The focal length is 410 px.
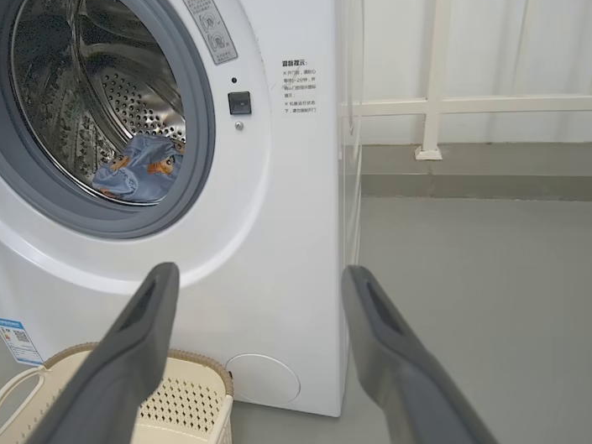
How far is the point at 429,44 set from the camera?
1036 millimetres

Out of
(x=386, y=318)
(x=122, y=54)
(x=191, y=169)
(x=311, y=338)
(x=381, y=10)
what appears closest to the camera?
(x=386, y=318)

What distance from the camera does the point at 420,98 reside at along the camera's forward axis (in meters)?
1.115

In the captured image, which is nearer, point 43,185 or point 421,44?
point 43,185

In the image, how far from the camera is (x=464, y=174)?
116.2 cm

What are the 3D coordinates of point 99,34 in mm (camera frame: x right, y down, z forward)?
(-338, -324, 668)

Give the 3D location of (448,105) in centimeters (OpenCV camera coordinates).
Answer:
(39.9, -30.9, 113.3)

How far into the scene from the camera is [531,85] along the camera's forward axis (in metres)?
1.131

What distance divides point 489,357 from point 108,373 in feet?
2.376

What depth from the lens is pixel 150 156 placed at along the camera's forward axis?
58.7 centimetres

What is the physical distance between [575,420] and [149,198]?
2.106 feet

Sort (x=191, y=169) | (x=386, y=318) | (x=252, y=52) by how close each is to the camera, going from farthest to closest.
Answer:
1. (x=191, y=169)
2. (x=252, y=52)
3. (x=386, y=318)

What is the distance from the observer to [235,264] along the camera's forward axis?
47.1 centimetres

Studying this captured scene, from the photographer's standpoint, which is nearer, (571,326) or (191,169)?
(191,169)

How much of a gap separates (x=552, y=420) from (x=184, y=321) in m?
0.501

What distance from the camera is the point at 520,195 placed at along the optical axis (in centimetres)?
116.2

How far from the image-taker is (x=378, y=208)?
115.7 centimetres

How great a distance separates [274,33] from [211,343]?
0.390 meters

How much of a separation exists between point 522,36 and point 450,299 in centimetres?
70.1

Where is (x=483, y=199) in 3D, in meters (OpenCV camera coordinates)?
(0.495, -0.062, 1.168)

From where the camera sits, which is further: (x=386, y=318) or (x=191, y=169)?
(x=191, y=169)

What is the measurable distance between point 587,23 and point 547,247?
0.564m

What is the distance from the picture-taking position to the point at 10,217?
519 millimetres
